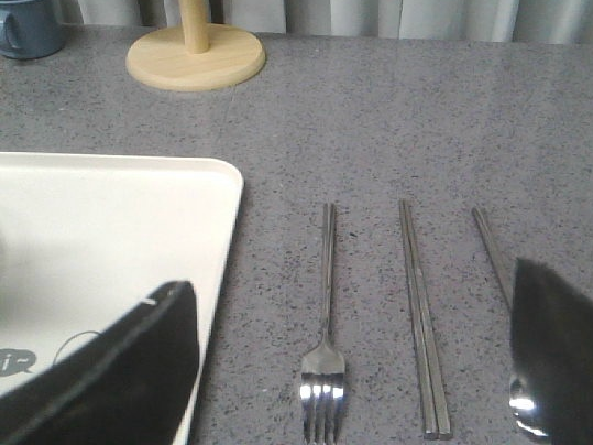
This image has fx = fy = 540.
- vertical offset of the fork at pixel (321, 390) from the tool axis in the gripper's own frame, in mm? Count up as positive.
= -147
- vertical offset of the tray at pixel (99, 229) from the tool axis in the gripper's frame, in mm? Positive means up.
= -109
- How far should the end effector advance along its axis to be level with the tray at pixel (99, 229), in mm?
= 253
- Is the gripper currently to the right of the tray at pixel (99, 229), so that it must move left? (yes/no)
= yes
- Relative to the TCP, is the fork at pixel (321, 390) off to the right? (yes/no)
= no
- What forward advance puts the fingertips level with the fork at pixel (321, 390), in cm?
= 13.8
